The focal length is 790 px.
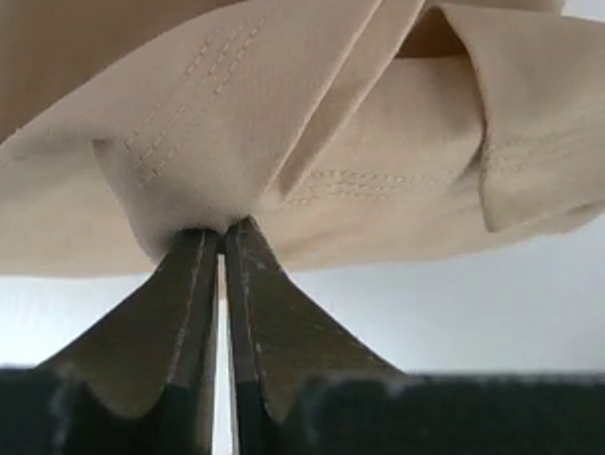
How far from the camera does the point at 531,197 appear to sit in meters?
0.204

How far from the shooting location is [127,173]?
0.452ft

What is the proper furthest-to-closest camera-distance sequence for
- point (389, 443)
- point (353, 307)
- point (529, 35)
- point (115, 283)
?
point (353, 307)
point (115, 283)
point (529, 35)
point (389, 443)

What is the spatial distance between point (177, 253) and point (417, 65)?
0.301 ft

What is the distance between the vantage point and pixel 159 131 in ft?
0.432

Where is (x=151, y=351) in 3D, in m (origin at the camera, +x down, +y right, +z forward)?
(0.013, -0.016, 0.084)

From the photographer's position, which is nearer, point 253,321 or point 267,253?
point 253,321

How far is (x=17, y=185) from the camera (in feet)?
0.581

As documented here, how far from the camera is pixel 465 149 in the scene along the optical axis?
187 mm

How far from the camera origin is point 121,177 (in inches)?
5.50

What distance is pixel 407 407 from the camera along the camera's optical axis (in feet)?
0.113

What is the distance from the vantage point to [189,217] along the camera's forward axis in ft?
0.447

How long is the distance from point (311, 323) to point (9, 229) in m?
0.134

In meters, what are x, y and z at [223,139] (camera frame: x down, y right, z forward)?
(-0.015, -0.013, 0.130)

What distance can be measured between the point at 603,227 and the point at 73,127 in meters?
0.353

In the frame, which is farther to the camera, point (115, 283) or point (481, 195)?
point (115, 283)

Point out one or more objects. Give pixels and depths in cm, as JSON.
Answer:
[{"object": "cloth", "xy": [245, 29], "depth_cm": 12.8}]
